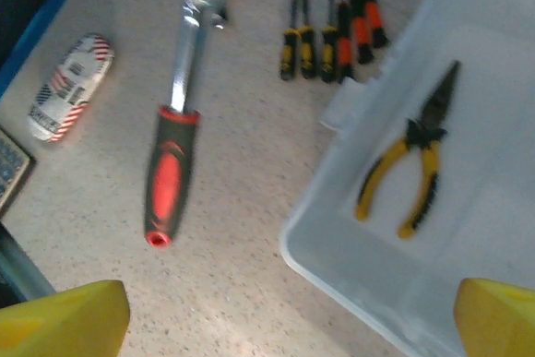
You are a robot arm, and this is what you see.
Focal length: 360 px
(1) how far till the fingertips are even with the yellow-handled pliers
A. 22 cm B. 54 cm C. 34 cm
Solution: A. 22 cm
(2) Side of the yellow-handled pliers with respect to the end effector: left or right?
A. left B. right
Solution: B. right
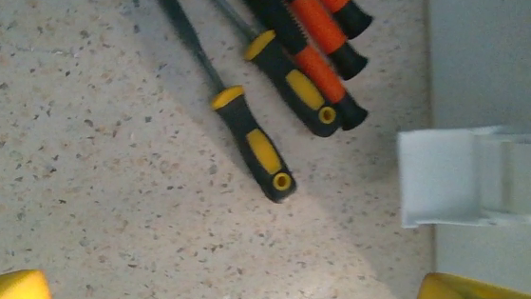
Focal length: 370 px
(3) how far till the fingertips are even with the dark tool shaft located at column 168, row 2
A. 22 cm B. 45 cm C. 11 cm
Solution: C. 11 cm
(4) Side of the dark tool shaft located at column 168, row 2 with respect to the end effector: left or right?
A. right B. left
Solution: B. left
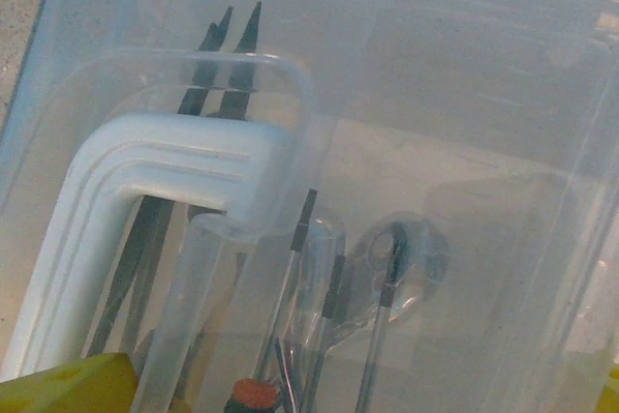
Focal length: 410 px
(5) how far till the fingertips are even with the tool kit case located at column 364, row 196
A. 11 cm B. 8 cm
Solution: A. 11 cm
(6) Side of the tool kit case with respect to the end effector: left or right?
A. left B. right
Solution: B. right
